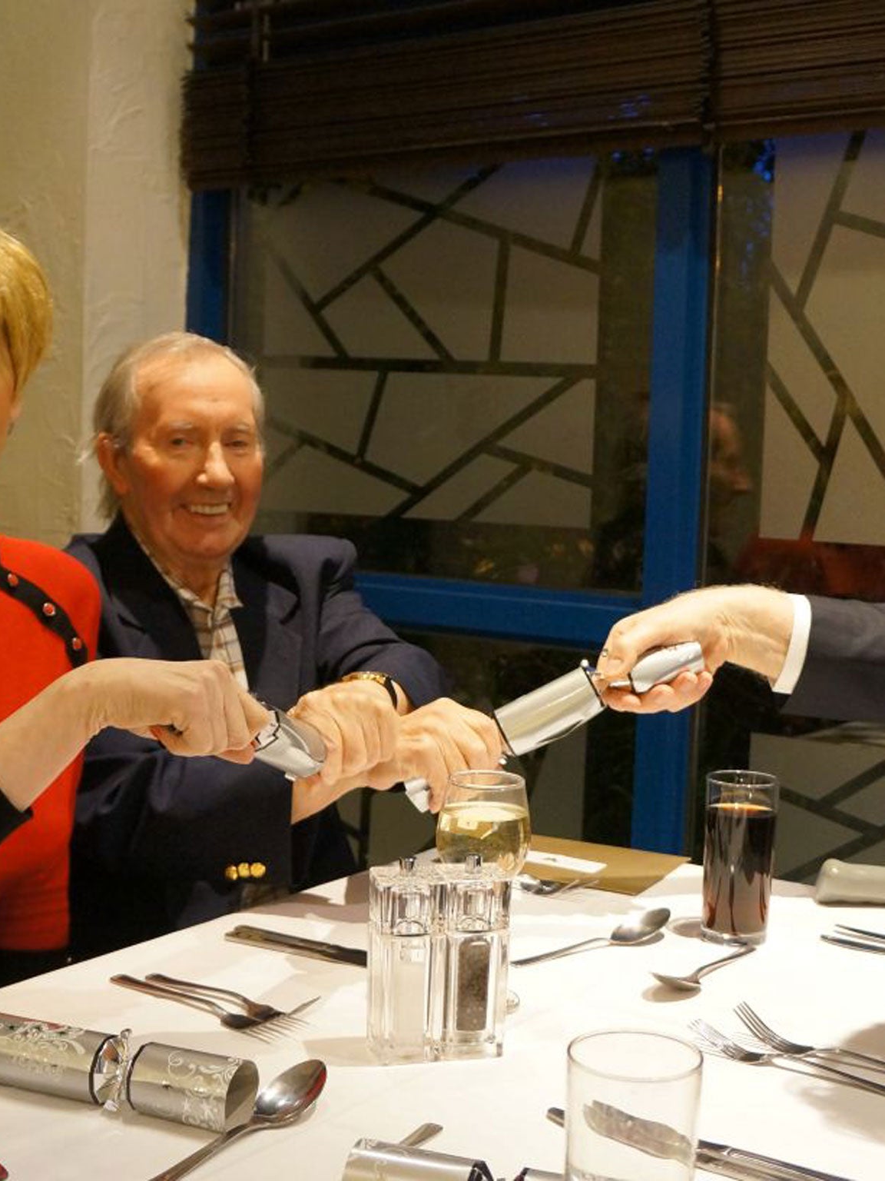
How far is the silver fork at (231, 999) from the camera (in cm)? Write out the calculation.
Edges: (144, 977), (314, 1003)
Actual size across the line of sight ~ 16.4 cm
Size in pixels = sqrt((314 - 144)**2 + (1003 - 977)**2) = 172 px
Focal length ~ 1410 px
Depth = focal length * actual size / size in pixels = 1410 * 16.4 / 172 = 134.4 cm
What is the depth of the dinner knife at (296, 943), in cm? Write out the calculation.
Edges: (230, 931), (367, 960)
Actual size across the line of sight ~ 15.3 cm
Size in pixels = sqrt((367 - 230)**2 + (960 - 931)**2) = 140 px
Depth = focal length * actual size / size in pixels = 1410 * 15.3 / 140 = 154.1 cm
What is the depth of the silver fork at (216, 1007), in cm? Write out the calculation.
Edges: (118, 974), (263, 1027)
Actual size across the line of sight ~ 14.8 cm
Size in pixels = sqrt((263 - 118)**2 + (1027 - 974)**2) = 154 px
Depth = focal length * actual size / size in pixels = 1410 * 14.8 / 154 = 135.5 cm
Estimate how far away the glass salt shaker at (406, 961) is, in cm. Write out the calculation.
Edges: (403, 860), (398, 1064)
Actual size across the line of sight ~ 18.1 cm
Size in pixels = sqrt((403 - 398)**2 + (1064 - 860)**2) = 204 px
Depth = focal length * actual size / size in pixels = 1410 * 18.1 / 204 = 125.1 cm
